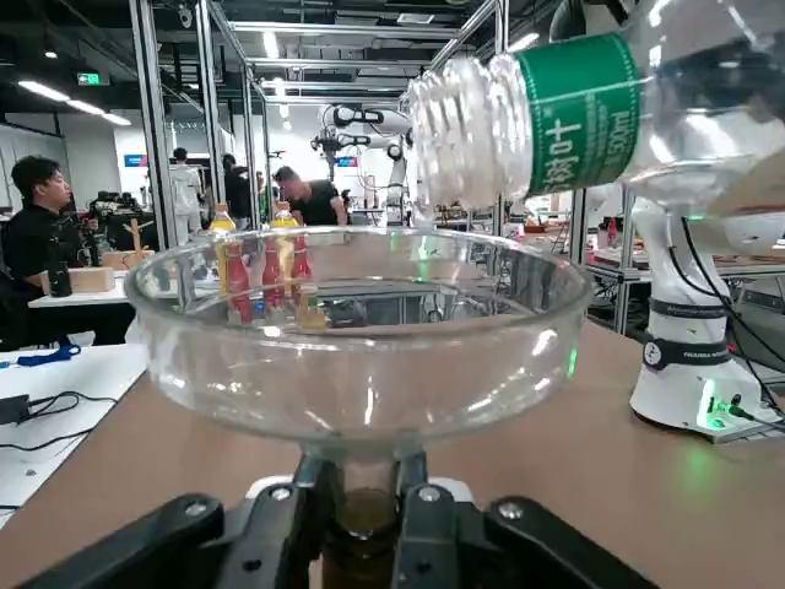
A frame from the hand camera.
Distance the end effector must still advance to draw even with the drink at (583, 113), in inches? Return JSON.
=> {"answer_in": 1.9}
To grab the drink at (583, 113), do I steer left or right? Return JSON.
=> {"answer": "right"}
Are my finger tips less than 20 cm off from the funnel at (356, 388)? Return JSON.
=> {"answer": true}
